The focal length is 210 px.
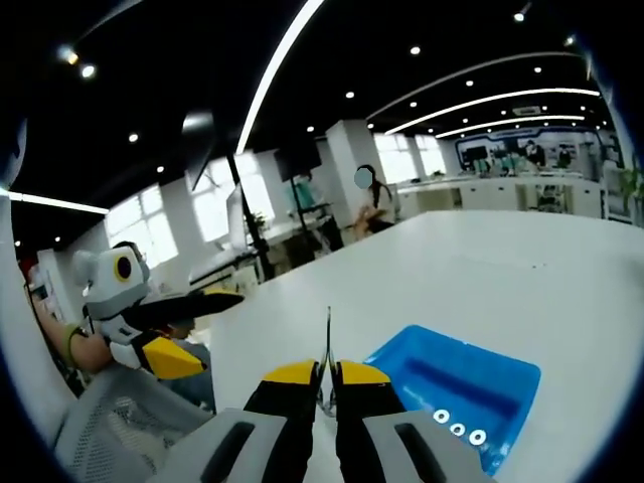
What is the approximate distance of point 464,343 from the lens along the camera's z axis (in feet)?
0.534

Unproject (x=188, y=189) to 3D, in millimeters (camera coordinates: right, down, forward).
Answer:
(-2672, -1343, 3408)

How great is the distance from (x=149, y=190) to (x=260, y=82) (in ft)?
10.293

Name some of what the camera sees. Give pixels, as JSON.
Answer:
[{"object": "tweezers", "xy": [329, 333]}]

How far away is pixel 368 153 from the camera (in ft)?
12.538

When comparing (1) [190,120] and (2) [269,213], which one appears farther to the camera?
(2) [269,213]

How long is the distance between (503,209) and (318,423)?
8.786 feet

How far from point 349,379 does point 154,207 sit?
4634 millimetres

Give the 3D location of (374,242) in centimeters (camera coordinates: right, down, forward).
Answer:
(19.2, -6.1, 80.1)

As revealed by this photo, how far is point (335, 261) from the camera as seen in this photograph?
2.364 feet

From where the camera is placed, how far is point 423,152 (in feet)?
17.120

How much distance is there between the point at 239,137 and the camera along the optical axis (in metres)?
3.222

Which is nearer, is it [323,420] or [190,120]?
[323,420]

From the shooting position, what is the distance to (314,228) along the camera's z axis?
7.281 ft

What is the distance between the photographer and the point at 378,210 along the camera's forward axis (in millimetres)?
2179

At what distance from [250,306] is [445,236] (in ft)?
2.115

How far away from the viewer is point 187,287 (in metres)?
3.603

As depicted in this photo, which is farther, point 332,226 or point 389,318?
point 332,226
